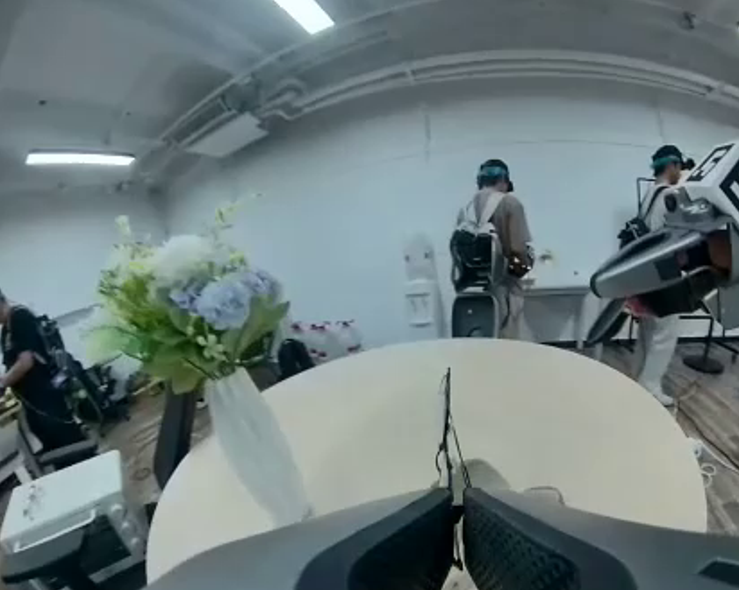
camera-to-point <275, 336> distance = 3.56 meters
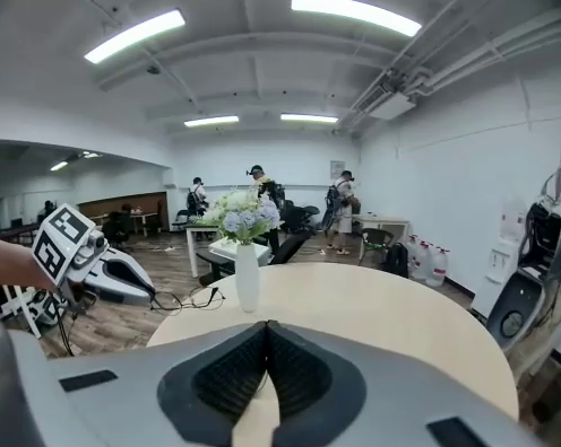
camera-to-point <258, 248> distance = 1.34 meters
